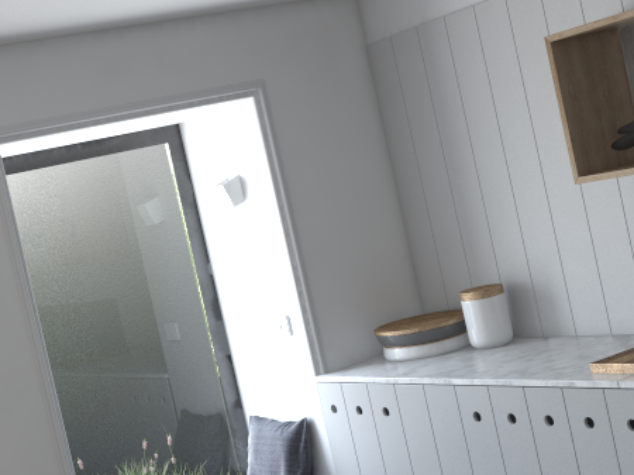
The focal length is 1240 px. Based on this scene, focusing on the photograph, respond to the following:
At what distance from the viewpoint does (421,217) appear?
195 inches

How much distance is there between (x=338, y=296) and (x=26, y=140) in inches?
54.2

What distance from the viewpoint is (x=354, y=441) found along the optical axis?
4609 mm

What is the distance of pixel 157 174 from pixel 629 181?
1.89 meters

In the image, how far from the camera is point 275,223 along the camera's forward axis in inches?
187

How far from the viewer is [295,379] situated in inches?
191

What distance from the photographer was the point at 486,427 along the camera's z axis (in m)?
4.02

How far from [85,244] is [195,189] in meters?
0.55

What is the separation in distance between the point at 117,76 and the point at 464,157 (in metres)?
1.30

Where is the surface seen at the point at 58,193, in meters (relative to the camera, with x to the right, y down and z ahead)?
(-1.02, -0.17, 4.83)

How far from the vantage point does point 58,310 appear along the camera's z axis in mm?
4782

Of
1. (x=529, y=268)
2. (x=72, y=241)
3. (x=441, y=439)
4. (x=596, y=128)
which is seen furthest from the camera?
(x=72, y=241)

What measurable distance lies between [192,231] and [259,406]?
30.4 inches

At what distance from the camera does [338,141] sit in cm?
488

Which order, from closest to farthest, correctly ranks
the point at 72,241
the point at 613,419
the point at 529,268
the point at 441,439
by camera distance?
1. the point at 613,419
2. the point at 441,439
3. the point at 529,268
4. the point at 72,241

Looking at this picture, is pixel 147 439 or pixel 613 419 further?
pixel 147 439

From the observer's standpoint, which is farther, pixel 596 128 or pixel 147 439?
pixel 147 439

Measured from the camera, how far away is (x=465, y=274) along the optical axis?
15.8 feet

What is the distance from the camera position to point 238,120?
4.80 meters

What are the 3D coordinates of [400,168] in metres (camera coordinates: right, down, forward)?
(0.32, -0.27, 4.98)

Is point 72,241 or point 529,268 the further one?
point 72,241

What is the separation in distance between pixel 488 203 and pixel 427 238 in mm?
373

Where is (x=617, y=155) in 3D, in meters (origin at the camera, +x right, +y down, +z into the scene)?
(0.91, -0.25, 4.00)
